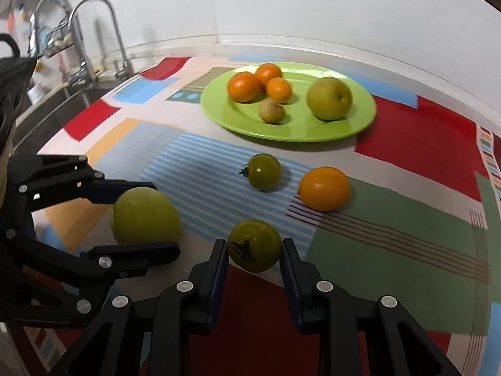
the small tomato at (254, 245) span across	28 millimeters
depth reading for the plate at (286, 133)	195 millimeters
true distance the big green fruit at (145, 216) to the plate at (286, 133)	139 millimeters
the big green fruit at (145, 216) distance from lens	116 millimeters
